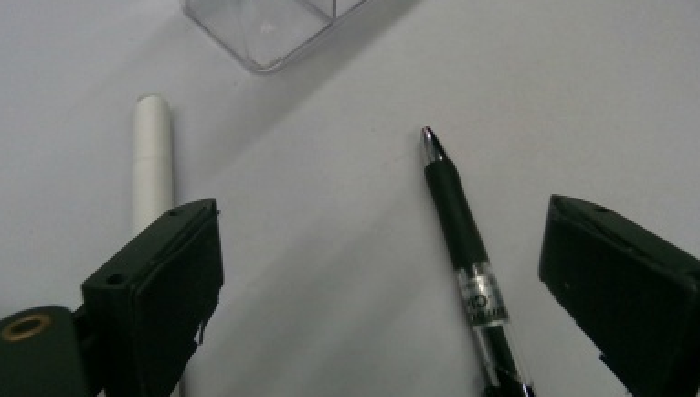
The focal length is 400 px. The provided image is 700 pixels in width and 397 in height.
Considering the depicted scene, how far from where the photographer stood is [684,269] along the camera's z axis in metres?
0.06

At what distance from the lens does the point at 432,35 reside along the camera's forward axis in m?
0.18

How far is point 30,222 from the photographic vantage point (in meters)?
0.14

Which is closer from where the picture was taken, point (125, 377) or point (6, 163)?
point (125, 377)

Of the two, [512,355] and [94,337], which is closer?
[94,337]

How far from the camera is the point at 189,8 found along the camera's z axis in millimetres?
176

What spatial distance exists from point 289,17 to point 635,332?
0.17 metres

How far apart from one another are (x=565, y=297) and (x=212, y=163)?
12.1 cm

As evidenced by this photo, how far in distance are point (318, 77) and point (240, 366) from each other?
4.49 inches

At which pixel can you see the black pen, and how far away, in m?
[465, 249], 0.130 m

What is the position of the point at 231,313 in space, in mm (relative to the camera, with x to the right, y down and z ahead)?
(-39, 37, 128)

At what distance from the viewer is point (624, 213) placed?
0.15 m

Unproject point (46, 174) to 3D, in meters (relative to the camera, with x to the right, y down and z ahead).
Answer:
(-0.113, -0.009, 0.142)

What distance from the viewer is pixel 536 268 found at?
0.14m

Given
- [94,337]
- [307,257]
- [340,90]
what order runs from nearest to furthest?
[94,337]
[307,257]
[340,90]

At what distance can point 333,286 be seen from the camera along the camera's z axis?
5.23 inches

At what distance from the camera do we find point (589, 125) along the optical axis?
0.16 metres

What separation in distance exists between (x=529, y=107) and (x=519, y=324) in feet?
0.29
